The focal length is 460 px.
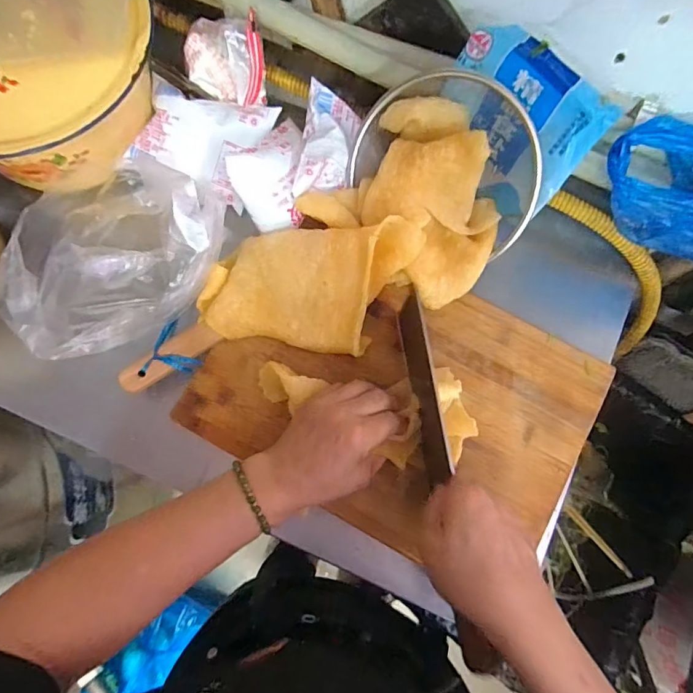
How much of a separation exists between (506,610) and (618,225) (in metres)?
0.378

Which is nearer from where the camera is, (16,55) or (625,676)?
(16,55)

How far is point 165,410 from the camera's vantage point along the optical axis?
1.561 ft

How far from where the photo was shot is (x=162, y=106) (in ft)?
1.541

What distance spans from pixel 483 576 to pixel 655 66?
18.03 inches

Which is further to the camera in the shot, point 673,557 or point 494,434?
point 673,557

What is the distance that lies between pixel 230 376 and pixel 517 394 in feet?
0.916

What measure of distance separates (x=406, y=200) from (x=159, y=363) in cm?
27.7

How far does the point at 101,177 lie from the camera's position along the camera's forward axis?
1.552 ft

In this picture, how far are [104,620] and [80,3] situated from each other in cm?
49.2

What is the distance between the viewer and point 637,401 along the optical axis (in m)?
0.607

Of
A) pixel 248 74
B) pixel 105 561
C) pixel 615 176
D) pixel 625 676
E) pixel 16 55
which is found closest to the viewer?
pixel 105 561

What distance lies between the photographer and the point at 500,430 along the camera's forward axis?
434mm

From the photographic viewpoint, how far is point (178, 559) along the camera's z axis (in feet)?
1.066

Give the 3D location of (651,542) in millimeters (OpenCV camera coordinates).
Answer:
(397, 255, 583)

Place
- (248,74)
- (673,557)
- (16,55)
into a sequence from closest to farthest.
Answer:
(16,55), (248,74), (673,557)

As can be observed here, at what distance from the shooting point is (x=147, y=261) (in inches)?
19.00

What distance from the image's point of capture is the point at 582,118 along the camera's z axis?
1.235ft

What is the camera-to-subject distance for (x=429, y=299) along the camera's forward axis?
44.7 cm

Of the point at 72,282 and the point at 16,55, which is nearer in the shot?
the point at 16,55

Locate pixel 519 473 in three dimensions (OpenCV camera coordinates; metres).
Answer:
(0.163, 0.119, 0.425)

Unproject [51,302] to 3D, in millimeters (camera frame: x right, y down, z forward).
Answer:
(-290, -42, 462)

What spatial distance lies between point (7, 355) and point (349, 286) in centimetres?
38.0
